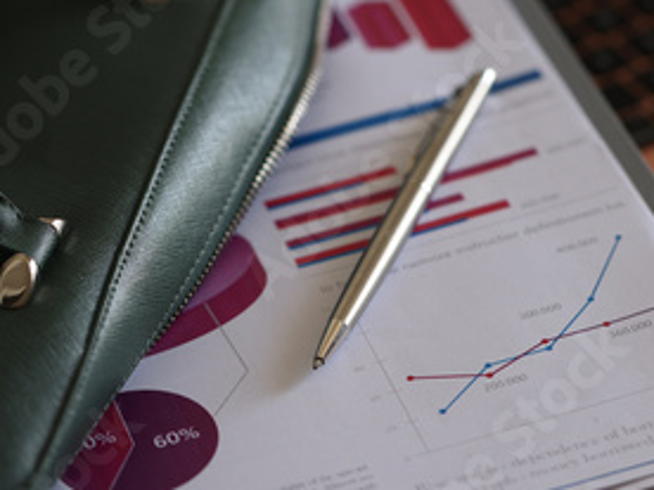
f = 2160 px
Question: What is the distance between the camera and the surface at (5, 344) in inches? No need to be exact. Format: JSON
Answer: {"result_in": 27}

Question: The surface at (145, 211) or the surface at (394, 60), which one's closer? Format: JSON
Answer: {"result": "surface at (145, 211)"}

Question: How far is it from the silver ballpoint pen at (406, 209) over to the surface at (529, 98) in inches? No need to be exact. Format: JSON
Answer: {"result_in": 3}

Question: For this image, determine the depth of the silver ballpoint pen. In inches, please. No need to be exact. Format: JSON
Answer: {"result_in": 31}

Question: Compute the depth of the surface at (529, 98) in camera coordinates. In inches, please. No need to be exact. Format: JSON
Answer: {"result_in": 33}

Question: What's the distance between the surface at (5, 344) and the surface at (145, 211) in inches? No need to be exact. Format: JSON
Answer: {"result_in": 3}

